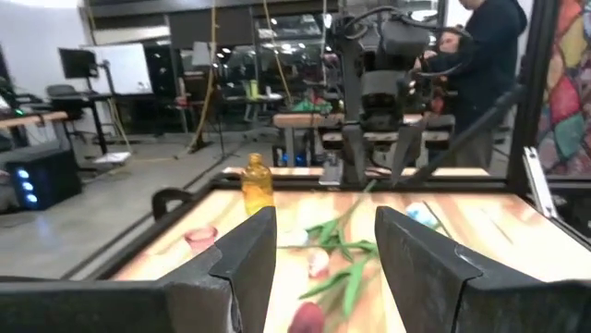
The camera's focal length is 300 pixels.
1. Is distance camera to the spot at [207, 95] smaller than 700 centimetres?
yes
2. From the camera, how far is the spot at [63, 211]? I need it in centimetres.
around 282.9 centimetres
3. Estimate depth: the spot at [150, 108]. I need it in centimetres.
around 517.4 centimetres
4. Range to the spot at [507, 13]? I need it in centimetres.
around 126.0 centimetres
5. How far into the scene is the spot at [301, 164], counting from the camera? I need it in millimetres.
around 2608 millimetres
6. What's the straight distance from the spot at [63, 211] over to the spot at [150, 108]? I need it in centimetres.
around 278.0 centimetres
